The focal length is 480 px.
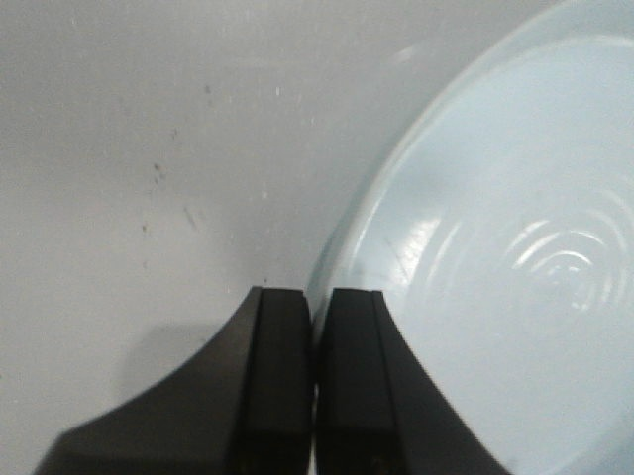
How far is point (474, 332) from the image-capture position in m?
0.154

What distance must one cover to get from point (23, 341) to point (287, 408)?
0.135 meters

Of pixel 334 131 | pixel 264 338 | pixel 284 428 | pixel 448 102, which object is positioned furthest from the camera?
pixel 334 131

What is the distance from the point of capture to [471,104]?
0.133 m

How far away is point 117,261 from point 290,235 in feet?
0.192

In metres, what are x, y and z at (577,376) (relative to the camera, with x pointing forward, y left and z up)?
(0.173, -0.091, -0.057)

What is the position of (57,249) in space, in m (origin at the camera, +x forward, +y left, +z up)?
(0.161, 0.086, -0.011)

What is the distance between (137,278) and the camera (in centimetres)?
16.6

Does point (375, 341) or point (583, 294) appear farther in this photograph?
point (583, 294)

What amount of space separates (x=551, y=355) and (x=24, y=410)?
0.185 metres

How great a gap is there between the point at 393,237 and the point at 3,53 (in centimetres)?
12.7

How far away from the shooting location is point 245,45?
14.9 centimetres

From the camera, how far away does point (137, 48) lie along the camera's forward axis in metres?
0.147

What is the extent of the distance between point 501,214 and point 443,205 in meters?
0.019

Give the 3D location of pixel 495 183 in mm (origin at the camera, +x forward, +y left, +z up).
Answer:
(141, -51, 9)

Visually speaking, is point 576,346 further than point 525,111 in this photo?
Yes

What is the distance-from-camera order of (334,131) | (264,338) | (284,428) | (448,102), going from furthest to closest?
(334,131), (448,102), (264,338), (284,428)

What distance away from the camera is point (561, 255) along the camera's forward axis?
6.04 inches

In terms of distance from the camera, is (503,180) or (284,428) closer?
(284,428)

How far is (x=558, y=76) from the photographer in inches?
5.40

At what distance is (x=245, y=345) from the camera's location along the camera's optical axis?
89mm

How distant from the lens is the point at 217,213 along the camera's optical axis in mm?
163
